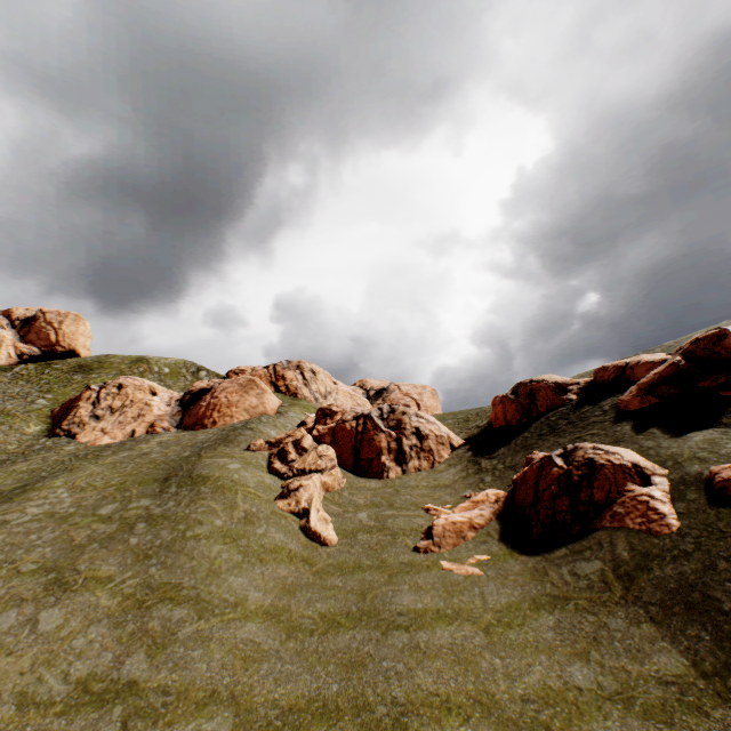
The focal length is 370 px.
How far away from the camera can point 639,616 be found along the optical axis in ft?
32.2

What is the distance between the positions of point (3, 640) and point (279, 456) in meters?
14.2

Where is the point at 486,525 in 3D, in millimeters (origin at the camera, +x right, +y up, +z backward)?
(5538, -7375, -16797)

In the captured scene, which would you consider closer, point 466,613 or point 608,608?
point 608,608

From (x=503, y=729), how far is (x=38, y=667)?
490 inches

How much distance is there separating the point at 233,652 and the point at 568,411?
22.7 meters

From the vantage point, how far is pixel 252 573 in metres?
14.3

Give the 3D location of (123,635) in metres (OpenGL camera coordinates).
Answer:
(-7.53, -8.42, -11.39)

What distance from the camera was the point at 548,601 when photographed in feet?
37.1

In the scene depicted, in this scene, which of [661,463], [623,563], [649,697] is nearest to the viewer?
[649,697]

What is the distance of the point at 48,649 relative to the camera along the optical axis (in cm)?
1084

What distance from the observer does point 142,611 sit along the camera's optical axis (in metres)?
12.3

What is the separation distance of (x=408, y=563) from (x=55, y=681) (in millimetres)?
11342

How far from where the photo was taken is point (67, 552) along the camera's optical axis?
1496 cm

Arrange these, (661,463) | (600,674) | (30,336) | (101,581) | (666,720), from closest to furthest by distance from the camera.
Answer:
(666,720), (600,674), (101,581), (661,463), (30,336)

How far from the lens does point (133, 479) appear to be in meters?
21.4

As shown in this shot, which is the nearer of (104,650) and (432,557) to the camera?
(104,650)

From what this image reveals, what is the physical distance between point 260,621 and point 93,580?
6.82m

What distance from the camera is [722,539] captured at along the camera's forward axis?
415 inches

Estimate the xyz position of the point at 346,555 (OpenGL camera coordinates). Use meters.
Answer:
(-0.83, -8.33, -16.02)

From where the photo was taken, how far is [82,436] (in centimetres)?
3331

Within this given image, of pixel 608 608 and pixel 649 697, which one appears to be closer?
pixel 649 697

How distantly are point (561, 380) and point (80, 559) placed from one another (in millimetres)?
29936
